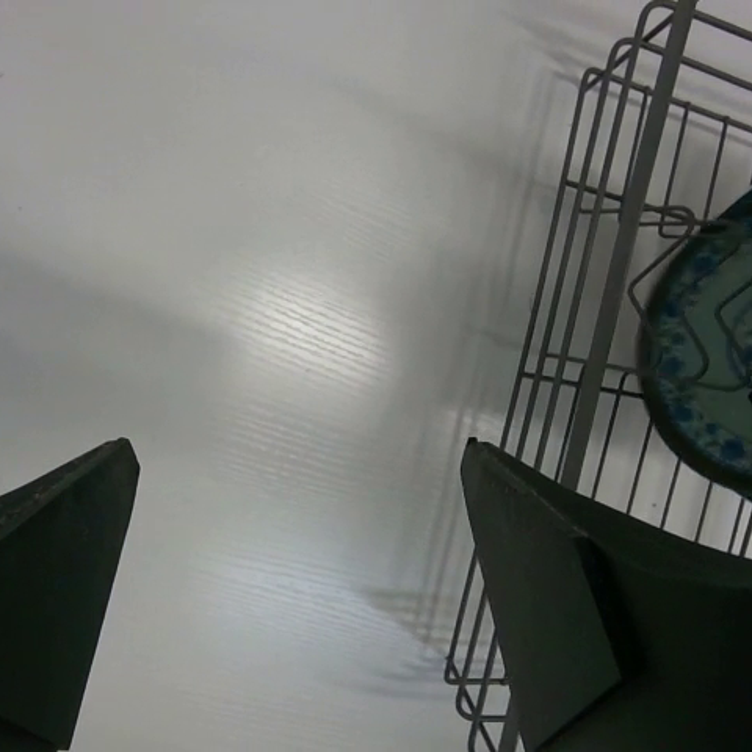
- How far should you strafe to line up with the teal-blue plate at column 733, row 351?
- right by 23.8 cm
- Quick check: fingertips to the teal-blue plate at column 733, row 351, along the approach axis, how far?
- ~14.7 cm
